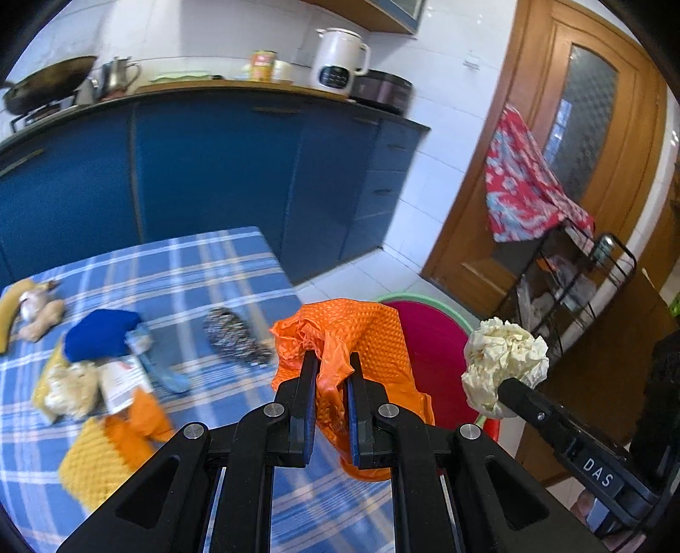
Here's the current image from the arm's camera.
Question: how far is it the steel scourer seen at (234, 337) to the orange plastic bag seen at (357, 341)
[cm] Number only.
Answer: 15.8

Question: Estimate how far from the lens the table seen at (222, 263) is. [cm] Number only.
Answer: 34.9

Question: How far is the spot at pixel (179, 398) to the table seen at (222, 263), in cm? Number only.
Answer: 20.5

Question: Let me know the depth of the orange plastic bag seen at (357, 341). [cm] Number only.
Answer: 11.2

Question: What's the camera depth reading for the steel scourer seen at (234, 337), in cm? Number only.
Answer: 23.0

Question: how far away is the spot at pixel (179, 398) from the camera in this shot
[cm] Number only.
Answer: 19.8

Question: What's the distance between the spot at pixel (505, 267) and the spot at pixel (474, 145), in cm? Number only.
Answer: 61.6

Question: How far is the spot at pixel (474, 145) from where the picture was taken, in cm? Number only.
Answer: 97.1

